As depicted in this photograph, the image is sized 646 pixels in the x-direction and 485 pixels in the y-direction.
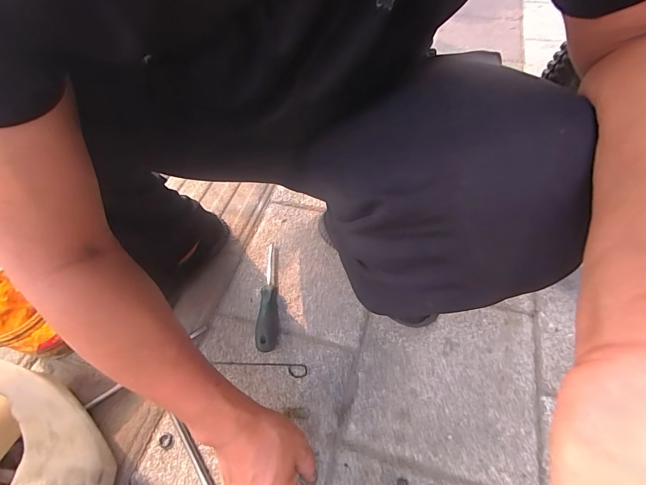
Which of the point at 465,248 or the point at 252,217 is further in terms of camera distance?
the point at 252,217

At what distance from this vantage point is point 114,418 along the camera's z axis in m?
0.51

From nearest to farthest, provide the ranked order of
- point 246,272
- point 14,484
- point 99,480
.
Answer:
point 14,484 → point 99,480 → point 246,272

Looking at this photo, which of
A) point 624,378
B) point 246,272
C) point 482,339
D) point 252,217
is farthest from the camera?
point 252,217

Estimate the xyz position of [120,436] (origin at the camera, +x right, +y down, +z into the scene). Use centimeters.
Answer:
(-28.2, 27.0, 48.8)

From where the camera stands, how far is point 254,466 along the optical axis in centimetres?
36.2

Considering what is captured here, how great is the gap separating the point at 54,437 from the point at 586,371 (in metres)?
0.48

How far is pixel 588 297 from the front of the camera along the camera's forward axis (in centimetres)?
11.9

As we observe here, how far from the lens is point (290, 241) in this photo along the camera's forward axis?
665 mm

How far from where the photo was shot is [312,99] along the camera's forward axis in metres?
0.28

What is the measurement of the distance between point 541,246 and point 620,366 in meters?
0.12

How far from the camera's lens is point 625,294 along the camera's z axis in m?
0.10

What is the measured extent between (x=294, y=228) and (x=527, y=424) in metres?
0.47

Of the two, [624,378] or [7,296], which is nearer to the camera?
[624,378]

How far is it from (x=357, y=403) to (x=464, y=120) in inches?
16.76

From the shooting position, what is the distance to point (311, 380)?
522 mm

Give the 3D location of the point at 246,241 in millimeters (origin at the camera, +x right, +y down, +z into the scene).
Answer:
(-147, -3, 675)

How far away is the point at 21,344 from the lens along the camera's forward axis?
491 millimetres

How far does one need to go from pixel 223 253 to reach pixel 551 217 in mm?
558

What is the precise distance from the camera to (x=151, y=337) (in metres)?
0.32

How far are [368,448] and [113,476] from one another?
327 millimetres

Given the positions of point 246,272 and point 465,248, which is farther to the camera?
point 246,272

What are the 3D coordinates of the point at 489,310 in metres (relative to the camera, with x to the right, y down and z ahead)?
(0.266, 0.109, 0.560)
